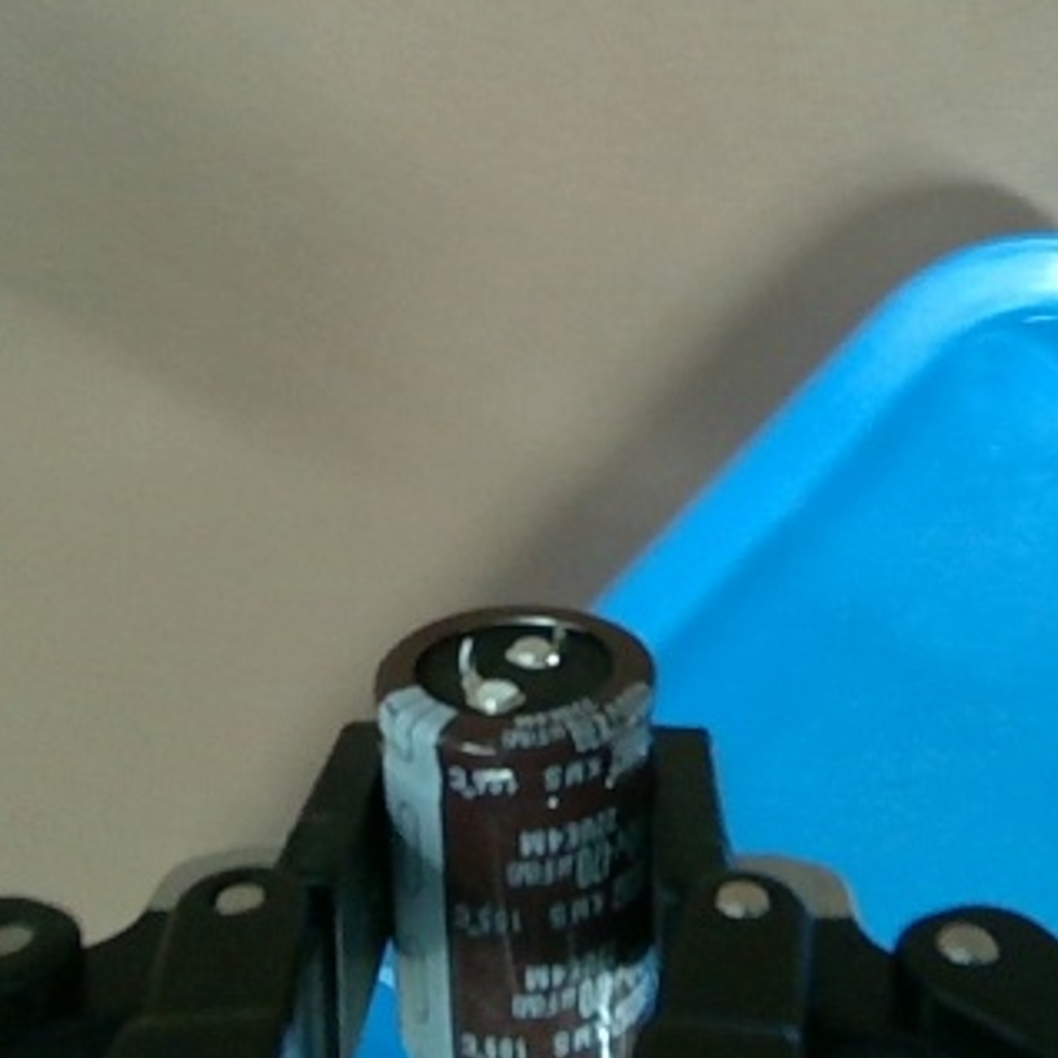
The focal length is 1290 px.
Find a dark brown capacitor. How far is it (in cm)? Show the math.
Location: (517, 863)
Edges: (392, 868), (652, 865)
Apparent span = sqrt((652 - 392)^2 + (868 - 865)^2) = 260 px
Real span ≈ 2.7 cm
Distance = focal length * real span / apparent span = 1290 * 2.7 / 260 = 13.4 cm
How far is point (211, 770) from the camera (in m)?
0.302
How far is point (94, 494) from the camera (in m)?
0.285
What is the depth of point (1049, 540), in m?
0.278
